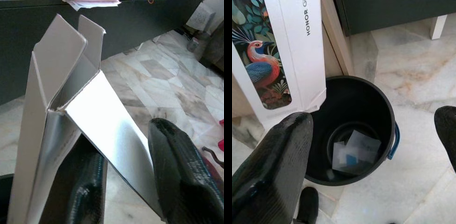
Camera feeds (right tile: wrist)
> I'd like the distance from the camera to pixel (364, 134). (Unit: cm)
73.3 centimeters
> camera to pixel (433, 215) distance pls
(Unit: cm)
60.2 centimeters
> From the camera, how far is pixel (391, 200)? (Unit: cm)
64.3 centimeters
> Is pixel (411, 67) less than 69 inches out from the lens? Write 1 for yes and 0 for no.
1
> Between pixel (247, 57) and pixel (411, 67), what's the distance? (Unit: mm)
714 millimeters
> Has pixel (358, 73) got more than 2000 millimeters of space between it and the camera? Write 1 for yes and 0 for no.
0
